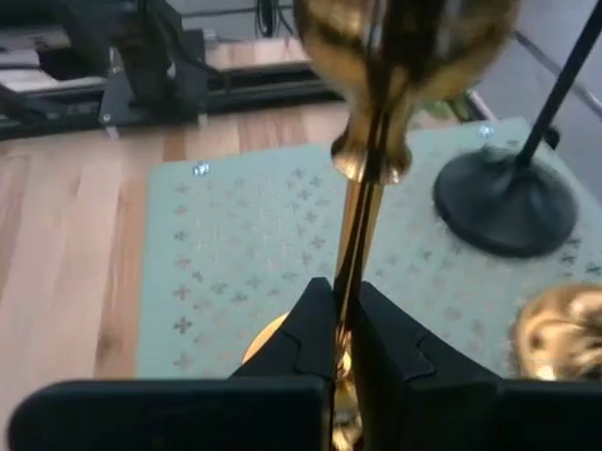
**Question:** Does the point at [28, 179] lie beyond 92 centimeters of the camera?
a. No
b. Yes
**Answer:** a.

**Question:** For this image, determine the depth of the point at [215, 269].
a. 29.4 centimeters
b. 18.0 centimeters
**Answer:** b.

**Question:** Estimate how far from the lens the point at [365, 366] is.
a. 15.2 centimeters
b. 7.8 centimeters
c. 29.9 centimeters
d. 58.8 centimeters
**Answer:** b.

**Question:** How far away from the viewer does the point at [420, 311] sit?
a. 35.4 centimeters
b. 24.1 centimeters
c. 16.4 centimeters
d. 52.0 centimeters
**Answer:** c.

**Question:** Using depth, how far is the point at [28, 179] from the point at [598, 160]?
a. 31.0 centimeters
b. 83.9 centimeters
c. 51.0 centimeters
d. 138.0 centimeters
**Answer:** d.

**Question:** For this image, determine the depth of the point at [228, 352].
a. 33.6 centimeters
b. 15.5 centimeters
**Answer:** b.

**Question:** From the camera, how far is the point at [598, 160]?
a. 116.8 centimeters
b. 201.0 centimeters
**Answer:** a.

